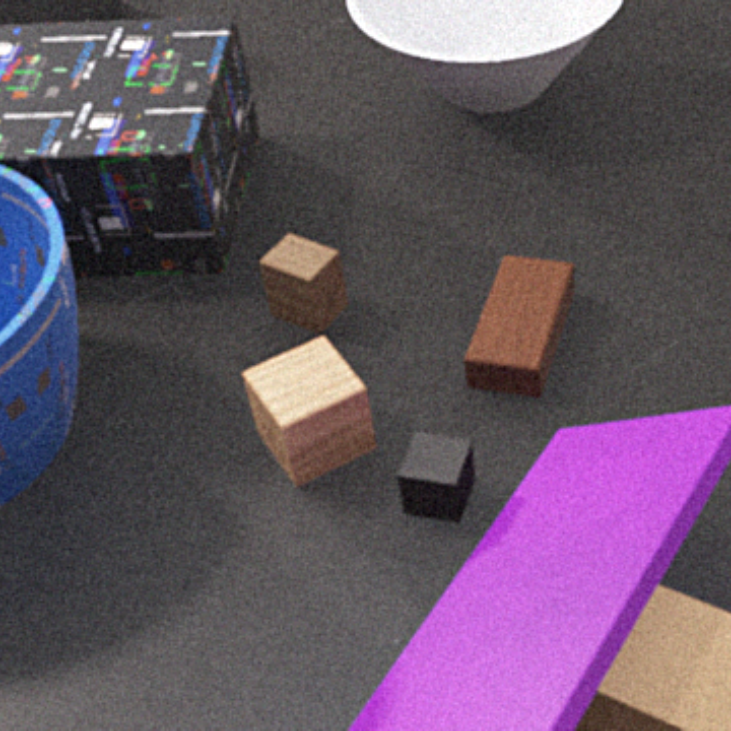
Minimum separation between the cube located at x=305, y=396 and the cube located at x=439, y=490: 2.1 cm
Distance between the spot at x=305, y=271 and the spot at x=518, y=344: 9.3 cm
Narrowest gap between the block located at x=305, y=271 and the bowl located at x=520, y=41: 10.8 cm
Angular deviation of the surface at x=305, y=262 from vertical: 90°
